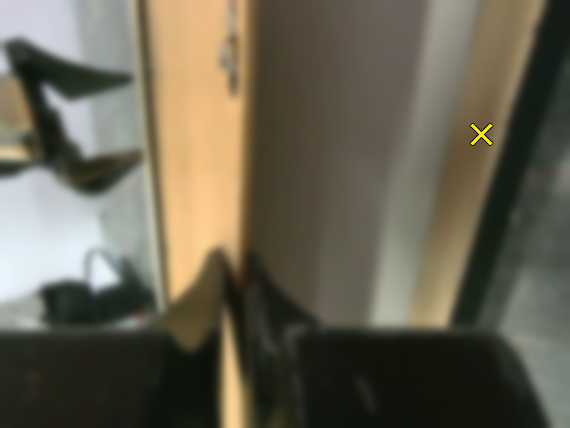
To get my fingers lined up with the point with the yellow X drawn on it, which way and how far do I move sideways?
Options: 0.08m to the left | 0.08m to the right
0.08m to the right
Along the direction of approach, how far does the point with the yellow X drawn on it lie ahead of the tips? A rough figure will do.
0.02m
